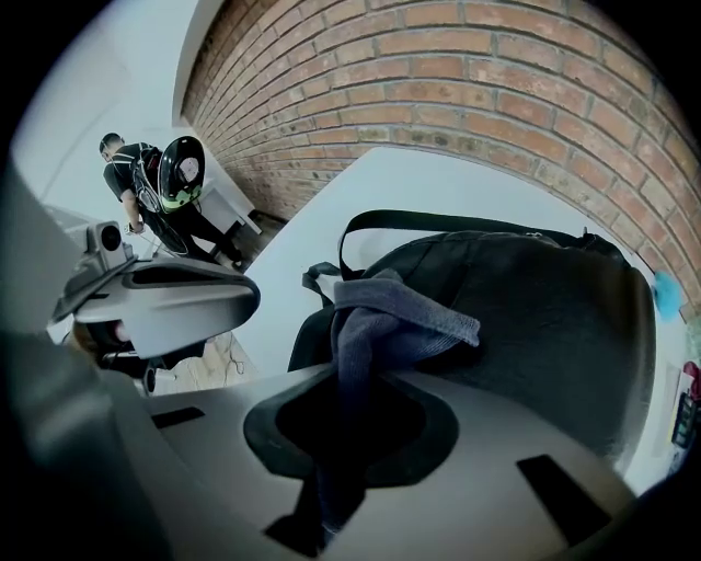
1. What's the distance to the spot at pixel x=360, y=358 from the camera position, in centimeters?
Approximately 9.0 cm.
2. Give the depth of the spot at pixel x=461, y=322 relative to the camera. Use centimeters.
9.7 cm or so.
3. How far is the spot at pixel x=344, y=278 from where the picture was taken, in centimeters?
17.9 cm or so.
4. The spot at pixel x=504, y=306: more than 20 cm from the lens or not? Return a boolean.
False
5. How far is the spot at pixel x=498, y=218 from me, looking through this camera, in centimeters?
That's 21.7 cm.
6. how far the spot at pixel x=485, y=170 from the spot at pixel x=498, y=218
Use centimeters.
Estimated: 17.0 cm.
